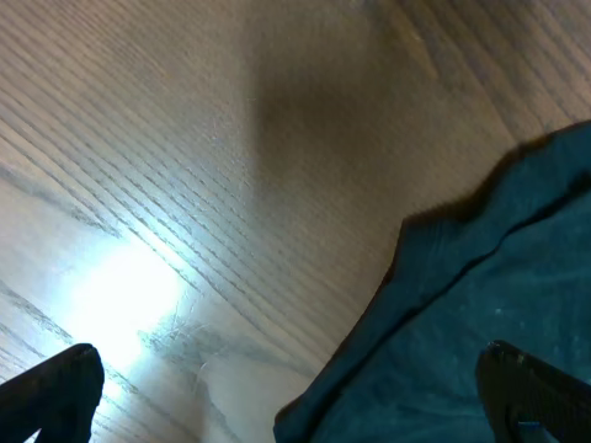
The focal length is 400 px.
[INFO] the point at (328, 422) behind the point at (131, 222) (depth): 0.036 m.
[INFO] camera-to-point at (334, 33) distance: 0.216 m.
[INFO] depth of the point at (347, 220): 0.236 m.
[INFO] spatial distance the point at (31, 303) to the point at (334, 33): 0.227 m.
[INFO] sensor-to-point at (31, 303) distance: 0.225 m.
[INFO] lens-to-point at (222, 391) distance: 0.248 m.
[INFO] the point at (589, 257) depth estimate: 0.256 m.
